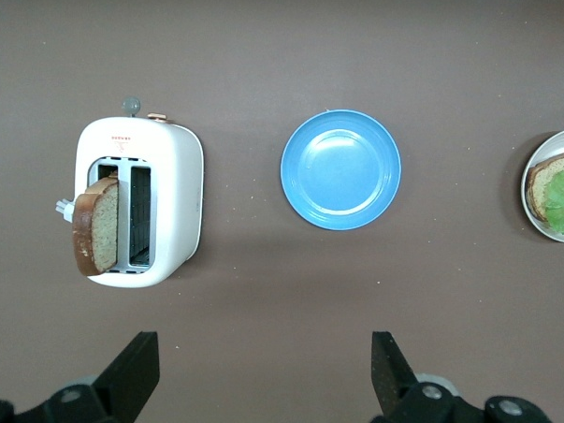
Relative to the jaws, the side-to-side position of the toaster at pixel (169, 199) is 0.144m to the left.
In the gripper's forward direction, the gap from the tips to the toaster at pixel (169, 199) measures 0.303m.
Viewed through the wrist-mounted camera, the toaster at pixel (169, 199) is displaced vertically from the gripper's boresight by 0.039m up.
